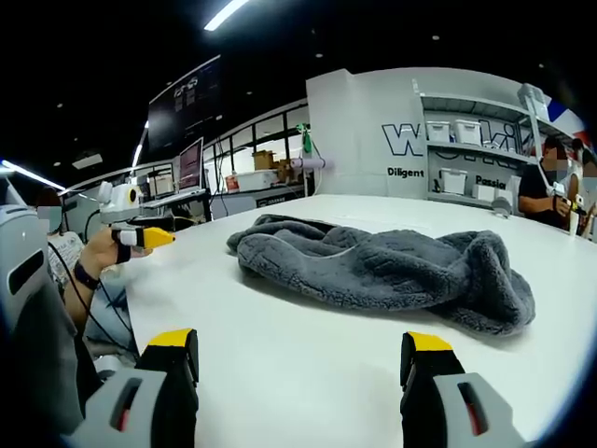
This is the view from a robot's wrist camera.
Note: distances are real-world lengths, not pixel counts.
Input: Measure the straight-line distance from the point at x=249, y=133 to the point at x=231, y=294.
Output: Just about 4.97 m.
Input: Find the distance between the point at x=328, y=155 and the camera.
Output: 2.74 m, roughly.
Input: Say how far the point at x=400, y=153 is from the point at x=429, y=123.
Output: 0.77 m
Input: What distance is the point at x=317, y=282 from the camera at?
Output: Roughly 0.21 m.
